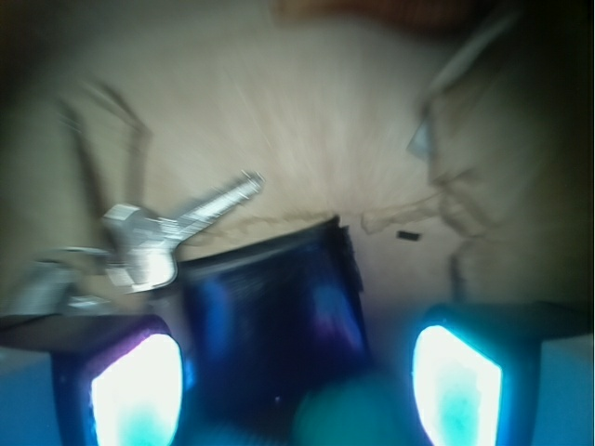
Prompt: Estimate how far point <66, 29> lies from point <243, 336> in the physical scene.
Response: approx. 12.6 cm

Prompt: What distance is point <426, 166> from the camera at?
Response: approx. 9.7 cm

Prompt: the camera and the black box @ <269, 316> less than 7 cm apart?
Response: no

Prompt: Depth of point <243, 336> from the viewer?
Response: approx. 10.4 cm

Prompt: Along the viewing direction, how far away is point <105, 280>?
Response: approx. 10.7 cm

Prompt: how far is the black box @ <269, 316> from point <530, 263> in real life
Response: approx. 8.8 cm

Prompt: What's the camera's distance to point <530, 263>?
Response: approx. 9.4 cm

